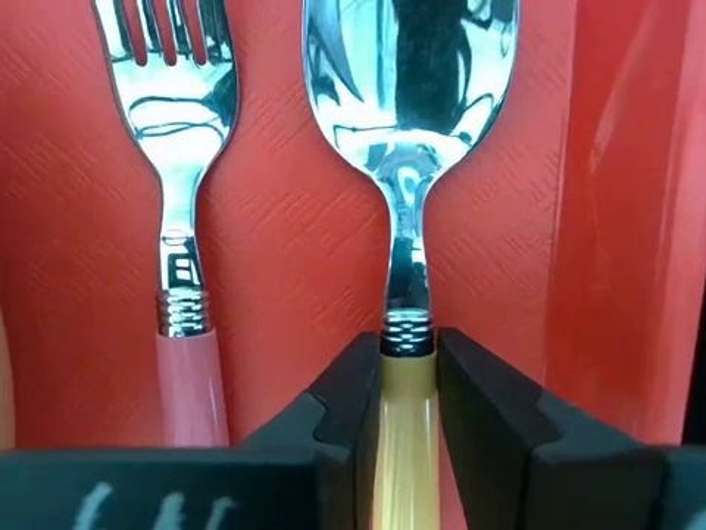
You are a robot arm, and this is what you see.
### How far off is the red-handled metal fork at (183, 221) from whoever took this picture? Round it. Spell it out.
Eleven centimetres

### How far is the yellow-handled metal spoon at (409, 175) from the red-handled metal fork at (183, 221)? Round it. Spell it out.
Five centimetres

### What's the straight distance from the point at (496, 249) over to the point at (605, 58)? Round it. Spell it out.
Five centimetres

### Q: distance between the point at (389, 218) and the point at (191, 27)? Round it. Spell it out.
Six centimetres

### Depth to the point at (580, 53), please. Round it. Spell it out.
Ten centimetres

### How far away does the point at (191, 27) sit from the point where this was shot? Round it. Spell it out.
Ten centimetres

